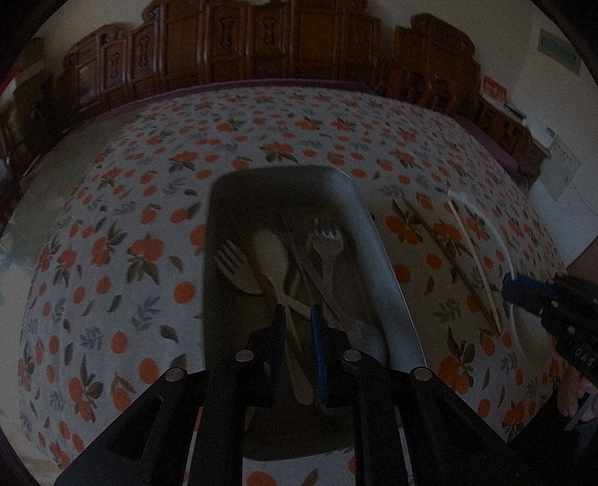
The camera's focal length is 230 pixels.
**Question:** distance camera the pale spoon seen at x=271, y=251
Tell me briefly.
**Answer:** Roughly 18.6cm.

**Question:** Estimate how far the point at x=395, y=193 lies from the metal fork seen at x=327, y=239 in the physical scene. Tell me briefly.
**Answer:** About 14.3cm, straight-line.

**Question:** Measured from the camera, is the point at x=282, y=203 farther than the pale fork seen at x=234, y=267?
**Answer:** Yes.

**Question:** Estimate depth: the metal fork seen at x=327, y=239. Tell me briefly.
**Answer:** Approximately 19.5cm.

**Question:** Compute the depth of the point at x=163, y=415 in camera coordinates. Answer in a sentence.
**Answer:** That's 4.6cm.

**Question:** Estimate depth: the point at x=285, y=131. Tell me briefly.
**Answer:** About 33.9cm from the camera.

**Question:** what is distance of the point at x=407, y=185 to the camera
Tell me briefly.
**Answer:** Roughly 28.5cm.

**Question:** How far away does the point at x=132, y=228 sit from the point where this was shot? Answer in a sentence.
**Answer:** It's 21.1cm away.

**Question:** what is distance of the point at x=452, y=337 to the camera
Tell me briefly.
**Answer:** Somewhere near 17.0cm.

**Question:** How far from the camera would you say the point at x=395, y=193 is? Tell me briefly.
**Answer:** 27.2cm, roughly.

